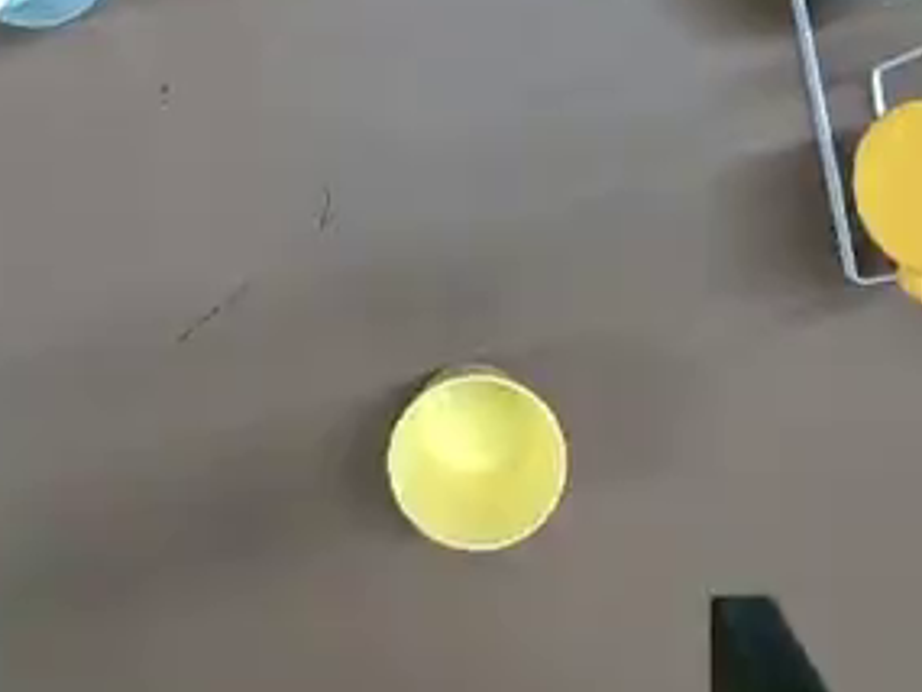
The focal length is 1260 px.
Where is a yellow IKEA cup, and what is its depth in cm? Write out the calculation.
Position in the image: (477, 451)
Edges: (418, 529), (536, 396)
Span in the image = √((536 - 418)² + (529 - 396)²) = 178 px
Real span ≈ 7.7 cm
Distance from the camera = focal length · real span / span in the image = 1260 · 7.7 / 178 = 54.5 cm
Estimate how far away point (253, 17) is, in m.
0.61
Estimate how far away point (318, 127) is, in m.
0.61
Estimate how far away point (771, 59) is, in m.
0.61
